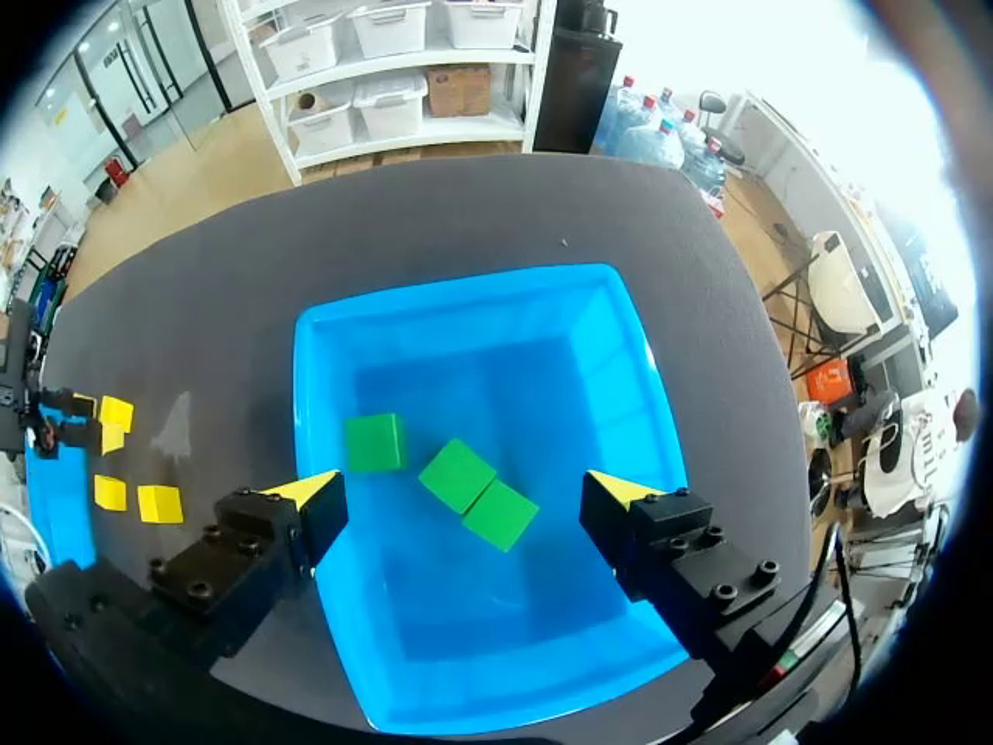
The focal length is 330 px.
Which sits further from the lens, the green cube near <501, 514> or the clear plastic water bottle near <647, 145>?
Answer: clear plastic water bottle
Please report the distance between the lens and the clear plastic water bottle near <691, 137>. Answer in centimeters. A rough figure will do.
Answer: 89
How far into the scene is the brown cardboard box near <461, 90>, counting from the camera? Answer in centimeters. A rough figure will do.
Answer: 105
